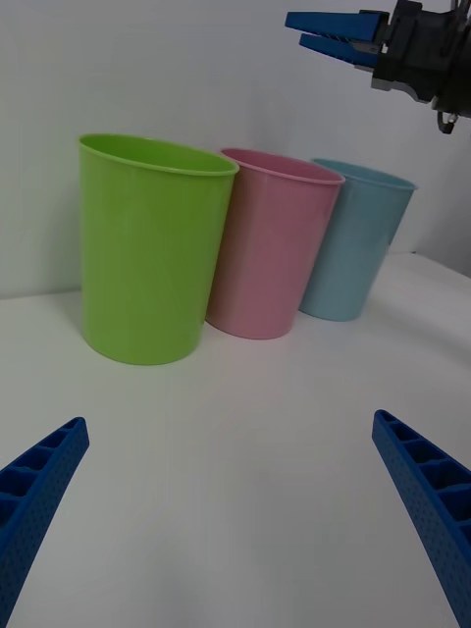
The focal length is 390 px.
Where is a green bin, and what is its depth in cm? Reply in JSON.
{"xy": [147, 256], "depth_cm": 35.7}
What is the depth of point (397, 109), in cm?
73.3
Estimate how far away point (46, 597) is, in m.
0.228
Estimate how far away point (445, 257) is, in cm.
117.9
